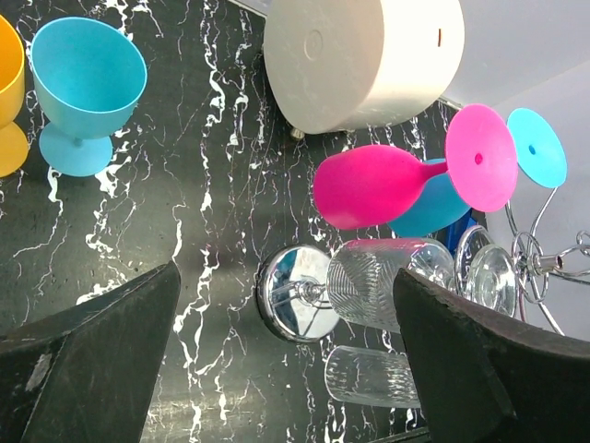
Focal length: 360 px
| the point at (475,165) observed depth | 25.0 centimeters |
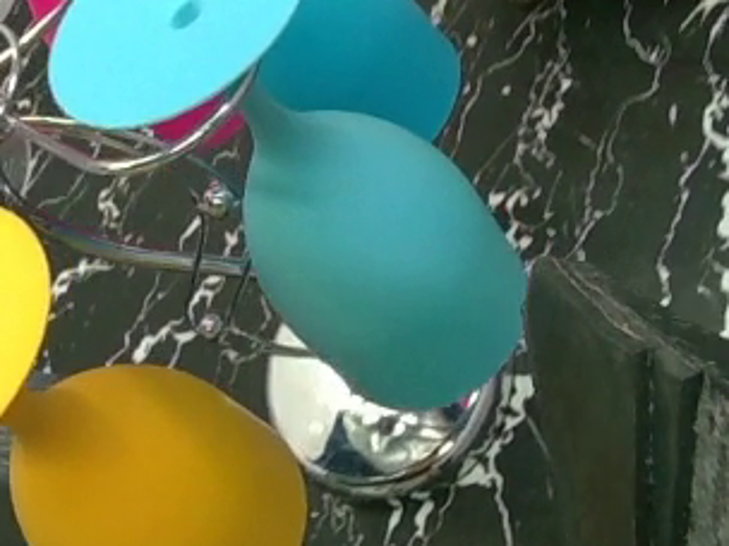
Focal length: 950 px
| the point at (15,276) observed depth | 21.6 centimeters |
